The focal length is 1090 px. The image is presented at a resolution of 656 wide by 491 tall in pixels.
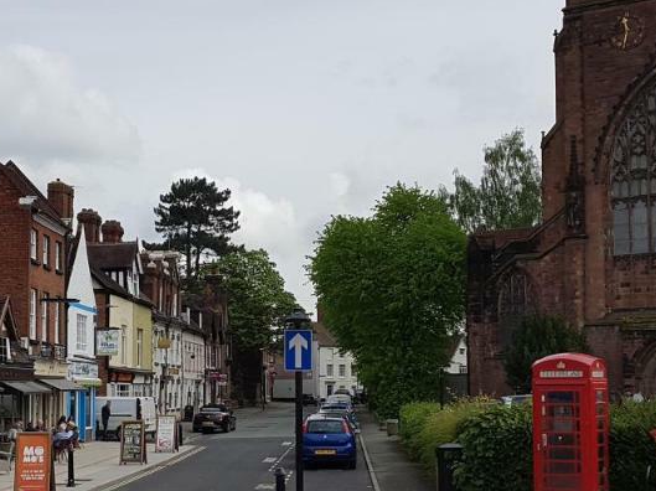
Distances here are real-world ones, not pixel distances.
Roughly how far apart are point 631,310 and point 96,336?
969 inches

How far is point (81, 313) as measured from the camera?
48.9 meters

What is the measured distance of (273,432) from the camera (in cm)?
5767

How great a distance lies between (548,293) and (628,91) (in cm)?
996

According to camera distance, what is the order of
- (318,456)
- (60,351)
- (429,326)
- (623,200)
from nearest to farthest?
(318,456) < (60,351) < (623,200) < (429,326)

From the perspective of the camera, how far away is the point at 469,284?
62116 millimetres

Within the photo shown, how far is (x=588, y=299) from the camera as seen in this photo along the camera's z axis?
51.6m

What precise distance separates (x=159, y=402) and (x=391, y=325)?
52.1ft

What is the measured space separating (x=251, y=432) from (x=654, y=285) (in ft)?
70.4

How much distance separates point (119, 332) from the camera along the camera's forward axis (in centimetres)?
5068

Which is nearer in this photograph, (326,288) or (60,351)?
(60,351)

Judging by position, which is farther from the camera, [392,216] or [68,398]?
[392,216]

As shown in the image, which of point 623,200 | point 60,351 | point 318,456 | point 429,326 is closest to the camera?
point 318,456

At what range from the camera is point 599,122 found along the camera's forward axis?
53367mm

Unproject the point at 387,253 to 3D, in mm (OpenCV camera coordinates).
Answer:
(3366, 525, 64345)

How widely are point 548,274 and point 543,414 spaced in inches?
1409

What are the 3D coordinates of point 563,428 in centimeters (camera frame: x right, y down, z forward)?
(391, 309, 1873)

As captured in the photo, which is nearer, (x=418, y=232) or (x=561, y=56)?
(x=561, y=56)

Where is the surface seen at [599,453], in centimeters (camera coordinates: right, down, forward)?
(451, 350, 1876)

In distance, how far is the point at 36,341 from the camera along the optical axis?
41.7 m

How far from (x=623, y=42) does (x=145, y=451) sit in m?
31.2

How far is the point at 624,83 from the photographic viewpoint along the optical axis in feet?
175

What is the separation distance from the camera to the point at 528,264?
2187 inches
